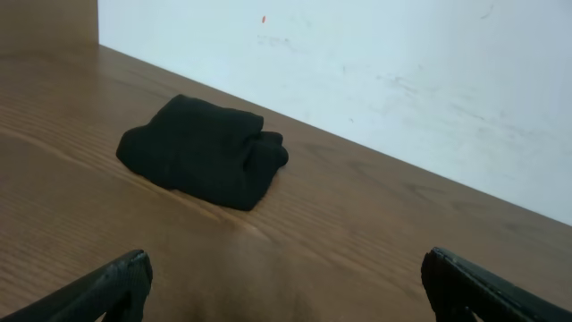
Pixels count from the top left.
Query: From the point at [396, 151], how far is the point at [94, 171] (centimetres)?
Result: I get 53.2 centimetres.
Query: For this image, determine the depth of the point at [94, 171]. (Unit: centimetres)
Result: About 32.8 centimetres.
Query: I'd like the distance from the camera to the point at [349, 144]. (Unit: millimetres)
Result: The point at [349, 144] sits about 604 millimetres away.
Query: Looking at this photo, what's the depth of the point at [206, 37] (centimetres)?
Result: It's about 58.2 centimetres away.
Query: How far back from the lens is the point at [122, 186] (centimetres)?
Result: About 32.4 centimetres.
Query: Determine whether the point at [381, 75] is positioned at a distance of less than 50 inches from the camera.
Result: yes
